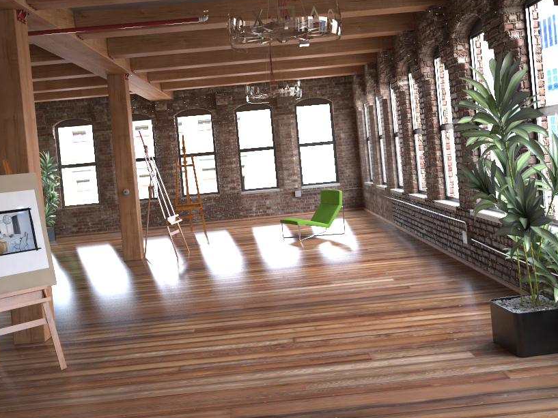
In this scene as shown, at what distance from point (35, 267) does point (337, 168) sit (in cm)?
1079

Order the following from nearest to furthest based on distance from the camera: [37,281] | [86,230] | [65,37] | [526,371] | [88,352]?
[526,371] → [37,281] → [88,352] → [65,37] → [86,230]

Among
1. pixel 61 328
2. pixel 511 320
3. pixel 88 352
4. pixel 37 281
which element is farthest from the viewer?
pixel 61 328

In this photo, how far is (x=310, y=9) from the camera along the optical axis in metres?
3.82

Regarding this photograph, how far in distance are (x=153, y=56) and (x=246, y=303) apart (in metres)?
5.13

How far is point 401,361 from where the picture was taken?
14.3 ft

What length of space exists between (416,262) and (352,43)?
4042 mm

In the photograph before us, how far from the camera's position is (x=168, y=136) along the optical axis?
14688mm

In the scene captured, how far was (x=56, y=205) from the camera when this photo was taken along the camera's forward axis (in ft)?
46.6

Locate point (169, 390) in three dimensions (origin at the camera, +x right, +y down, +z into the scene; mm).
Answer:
(-747, 1228, 4223)

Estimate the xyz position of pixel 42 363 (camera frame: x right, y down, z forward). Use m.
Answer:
(-1.94, 1.26, 5.06)

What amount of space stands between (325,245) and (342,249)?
0.58 metres

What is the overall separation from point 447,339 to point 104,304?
13.1 ft

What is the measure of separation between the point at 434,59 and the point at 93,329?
5.64 m

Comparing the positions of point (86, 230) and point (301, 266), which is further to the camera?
point (86, 230)

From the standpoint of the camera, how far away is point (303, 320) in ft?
18.4

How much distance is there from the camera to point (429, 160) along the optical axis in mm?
8575

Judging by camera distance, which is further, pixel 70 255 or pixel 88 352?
pixel 70 255

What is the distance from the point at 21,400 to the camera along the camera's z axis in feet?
14.1

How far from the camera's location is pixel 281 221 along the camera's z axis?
36.1 ft

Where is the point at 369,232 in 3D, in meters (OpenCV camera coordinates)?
(1.61, 0.42, 10.77)

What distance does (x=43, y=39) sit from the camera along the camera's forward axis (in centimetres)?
680

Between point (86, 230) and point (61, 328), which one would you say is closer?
point (61, 328)
